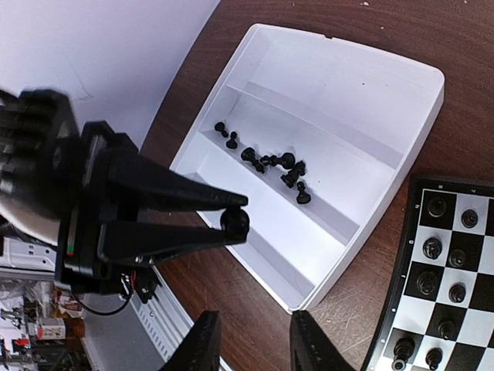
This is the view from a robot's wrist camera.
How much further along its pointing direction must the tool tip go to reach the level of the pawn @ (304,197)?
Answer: About 183 millimeters.
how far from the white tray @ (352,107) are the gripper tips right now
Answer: 250 millimeters in a straight line.
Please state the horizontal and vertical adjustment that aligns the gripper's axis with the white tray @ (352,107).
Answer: It's 110 millimeters to the right and 56 millimeters up in the gripper's frame.
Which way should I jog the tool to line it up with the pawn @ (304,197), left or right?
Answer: Right for the pawn @ (304,197).
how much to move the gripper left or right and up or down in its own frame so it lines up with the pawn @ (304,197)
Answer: To line the gripper up with the pawn @ (304,197) in its own frame, it should move 55 millimeters to the right and 36 millimeters down.
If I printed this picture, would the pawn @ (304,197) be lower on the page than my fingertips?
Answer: No.
